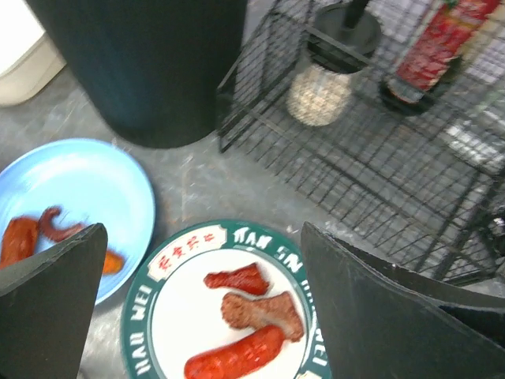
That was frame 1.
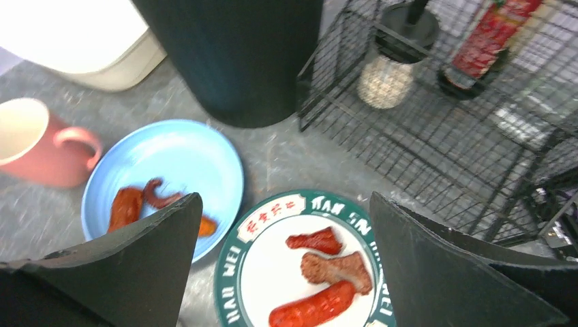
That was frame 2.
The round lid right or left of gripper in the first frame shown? right
